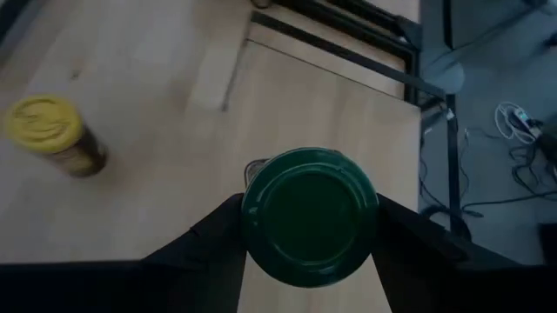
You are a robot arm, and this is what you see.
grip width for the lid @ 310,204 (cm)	4.3
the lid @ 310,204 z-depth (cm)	8.7
